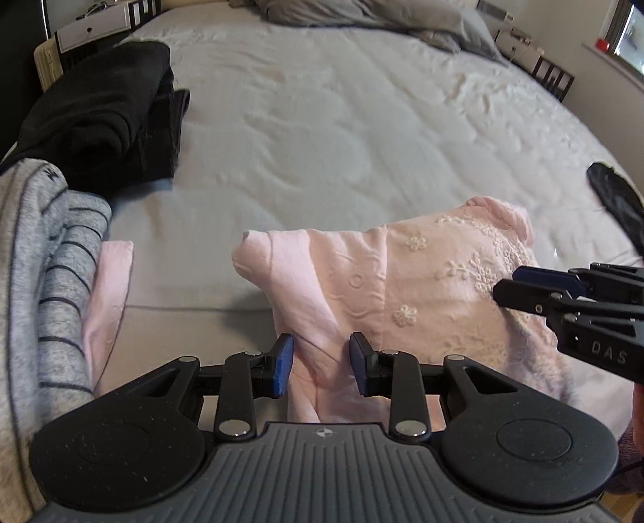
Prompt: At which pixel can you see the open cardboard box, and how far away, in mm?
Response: not found

Prompt: Which has more distance from the camera: the point at x=521, y=273 or the point at x=337, y=153?
Response: the point at x=337, y=153

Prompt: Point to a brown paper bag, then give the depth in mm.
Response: can't see any brown paper bag

Prompt: Point to the grey bed.
Response: x=342, y=132

